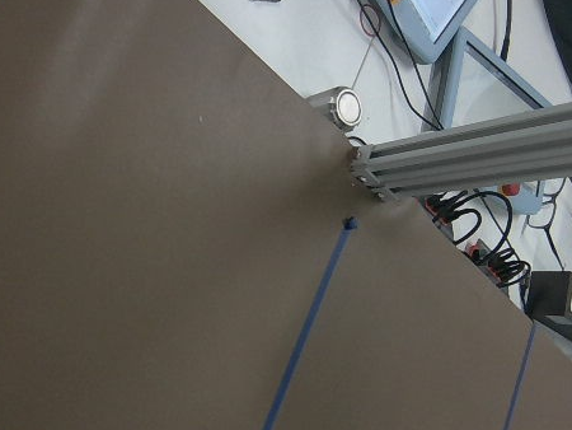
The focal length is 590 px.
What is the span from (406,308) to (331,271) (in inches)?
5.08

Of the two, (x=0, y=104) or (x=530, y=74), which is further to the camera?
(x=530, y=74)

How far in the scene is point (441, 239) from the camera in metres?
0.742

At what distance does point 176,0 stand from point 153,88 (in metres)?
0.084

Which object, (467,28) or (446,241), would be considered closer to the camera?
(446,241)

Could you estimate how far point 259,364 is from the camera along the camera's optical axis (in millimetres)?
546

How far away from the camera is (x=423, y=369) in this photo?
2.308ft

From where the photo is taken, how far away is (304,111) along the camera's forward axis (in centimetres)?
60.6

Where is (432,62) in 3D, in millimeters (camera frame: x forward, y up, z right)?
(884, 220, 212)

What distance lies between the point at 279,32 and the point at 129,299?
412 mm

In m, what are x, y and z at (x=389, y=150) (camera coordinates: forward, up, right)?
(0.611, 0.065, 0.105)

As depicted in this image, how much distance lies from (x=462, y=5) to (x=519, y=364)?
54.0cm

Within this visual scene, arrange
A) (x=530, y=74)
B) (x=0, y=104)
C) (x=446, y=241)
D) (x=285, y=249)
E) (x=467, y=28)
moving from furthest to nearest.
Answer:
(x=530, y=74)
(x=467, y=28)
(x=446, y=241)
(x=285, y=249)
(x=0, y=104)

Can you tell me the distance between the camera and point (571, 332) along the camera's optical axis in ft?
3.531

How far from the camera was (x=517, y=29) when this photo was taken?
3.606 ft

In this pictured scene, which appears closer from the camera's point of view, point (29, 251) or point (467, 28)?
point (29, 251)

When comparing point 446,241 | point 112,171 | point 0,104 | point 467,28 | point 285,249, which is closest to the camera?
point 0,104

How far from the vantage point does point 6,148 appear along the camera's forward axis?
41.4 cm

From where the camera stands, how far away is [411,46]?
33.97 inches

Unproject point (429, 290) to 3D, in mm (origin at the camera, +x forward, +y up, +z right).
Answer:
(719, -91, 171)

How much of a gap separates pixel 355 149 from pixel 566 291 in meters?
0.588

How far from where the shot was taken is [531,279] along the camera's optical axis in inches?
42.30

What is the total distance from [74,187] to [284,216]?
21.0 cm
